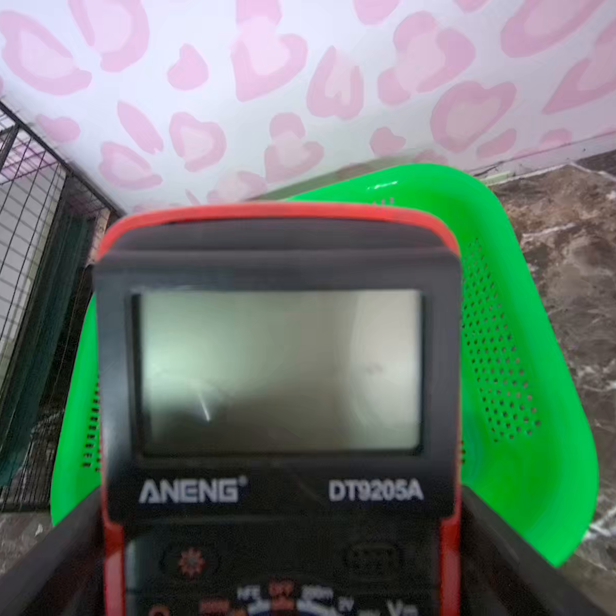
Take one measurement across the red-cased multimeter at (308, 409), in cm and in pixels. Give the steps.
Real size ~ 6.8 cm
Edge pixels: (101, 409), (459, 409)
Size in pixels = 459 - 101 = 358 px
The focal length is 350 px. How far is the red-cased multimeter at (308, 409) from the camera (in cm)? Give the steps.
Distance from the camera = focal length * real size / size in pixels = 350 * 6.8 / 358 = 6.6 cm
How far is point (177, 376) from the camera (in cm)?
6.5
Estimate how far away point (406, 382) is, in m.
0.066
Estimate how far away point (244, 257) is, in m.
0.065
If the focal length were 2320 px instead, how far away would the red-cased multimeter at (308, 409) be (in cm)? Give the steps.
Distance from the camera = focal length * real size / size in pixels = 2320 * 6.8 / 358 = 44.1 cm
